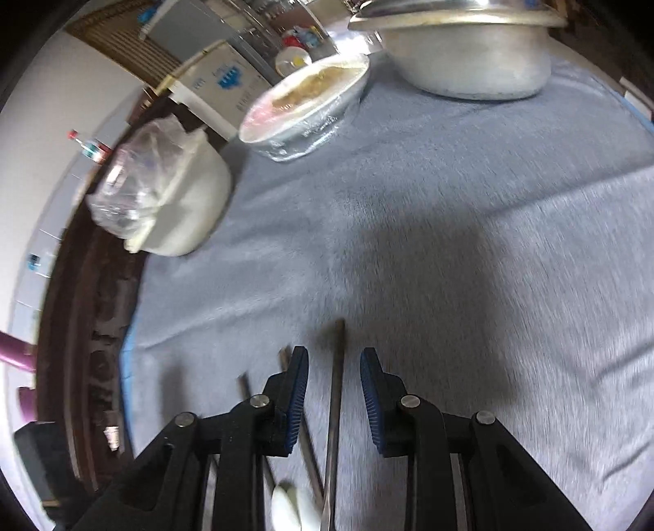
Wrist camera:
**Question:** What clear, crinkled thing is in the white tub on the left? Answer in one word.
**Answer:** Bag

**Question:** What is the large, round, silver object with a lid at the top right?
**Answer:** It is a metal cooking pot.

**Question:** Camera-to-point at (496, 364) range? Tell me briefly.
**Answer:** Depth: 4.0 in.

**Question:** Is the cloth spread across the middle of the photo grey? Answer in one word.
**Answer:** Yes

